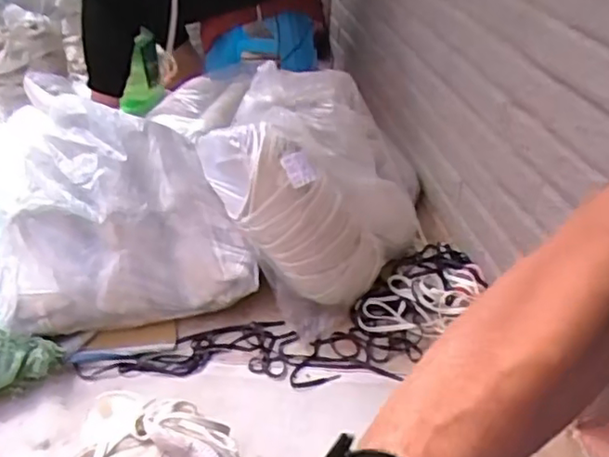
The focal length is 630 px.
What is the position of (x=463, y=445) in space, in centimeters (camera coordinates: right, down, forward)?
(5.4, 7.4, 21.4)

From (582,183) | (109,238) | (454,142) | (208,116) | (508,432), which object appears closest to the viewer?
(508,432)

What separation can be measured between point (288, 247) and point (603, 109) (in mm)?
483

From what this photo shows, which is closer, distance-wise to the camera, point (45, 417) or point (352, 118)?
point (45, 417)

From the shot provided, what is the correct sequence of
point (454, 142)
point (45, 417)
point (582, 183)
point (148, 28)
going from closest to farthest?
point (582, 183) < point (45, 417) < point (454, 142) < point (148, 28)

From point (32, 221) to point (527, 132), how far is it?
0.779 m

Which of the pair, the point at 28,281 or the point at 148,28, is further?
the point at 148,28

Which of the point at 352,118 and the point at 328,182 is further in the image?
the point at 352,118

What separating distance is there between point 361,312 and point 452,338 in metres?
0.814

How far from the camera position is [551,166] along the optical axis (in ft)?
2.756

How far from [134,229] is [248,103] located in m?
0.312

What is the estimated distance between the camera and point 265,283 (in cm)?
106.5

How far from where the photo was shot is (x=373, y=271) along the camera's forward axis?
1.087 m

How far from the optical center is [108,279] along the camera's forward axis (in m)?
1.009

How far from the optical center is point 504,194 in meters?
0.999

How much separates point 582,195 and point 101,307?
28.57 inches

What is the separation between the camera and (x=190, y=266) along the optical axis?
1045mm

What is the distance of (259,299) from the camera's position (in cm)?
107.3

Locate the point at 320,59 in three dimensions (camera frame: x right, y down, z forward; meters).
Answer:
(0.057, -0.586, 2.189)

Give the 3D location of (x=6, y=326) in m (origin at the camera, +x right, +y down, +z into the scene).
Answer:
(-0.463, 0.152, 0.982)

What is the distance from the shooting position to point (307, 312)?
3.411 feet

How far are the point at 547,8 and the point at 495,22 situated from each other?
0.191 m

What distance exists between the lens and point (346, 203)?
3.398 feet
